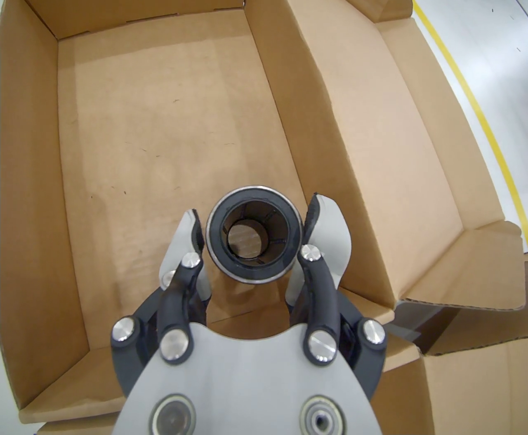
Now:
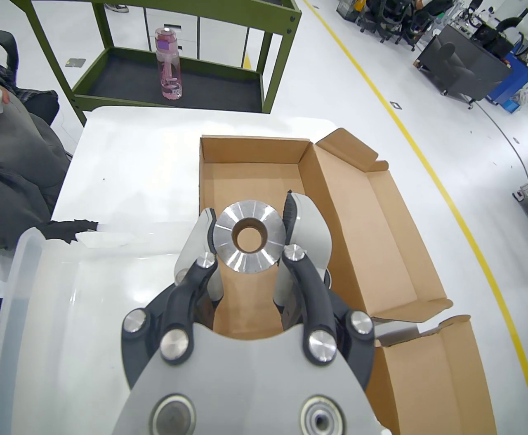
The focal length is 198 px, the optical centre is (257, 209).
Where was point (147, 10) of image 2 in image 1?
out of view
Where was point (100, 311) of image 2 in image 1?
out of view
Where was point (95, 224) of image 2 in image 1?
out of view
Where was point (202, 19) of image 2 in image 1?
out of view
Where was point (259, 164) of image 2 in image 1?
[165, 20]
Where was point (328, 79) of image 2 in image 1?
out of view
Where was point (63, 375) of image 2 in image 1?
out of view
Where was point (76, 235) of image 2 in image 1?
out of view
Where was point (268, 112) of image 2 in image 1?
out of view
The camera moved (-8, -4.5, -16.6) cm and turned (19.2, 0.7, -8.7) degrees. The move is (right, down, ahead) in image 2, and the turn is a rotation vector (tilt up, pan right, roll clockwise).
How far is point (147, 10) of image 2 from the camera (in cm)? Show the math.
Same point in image 1: out of view, so can't triangulate
Estimated depth ≈ 129.3 cm
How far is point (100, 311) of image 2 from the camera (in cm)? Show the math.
Same point in image 1: out of view, so can't triangulate
Estimated depth ≈ 26.3 cm
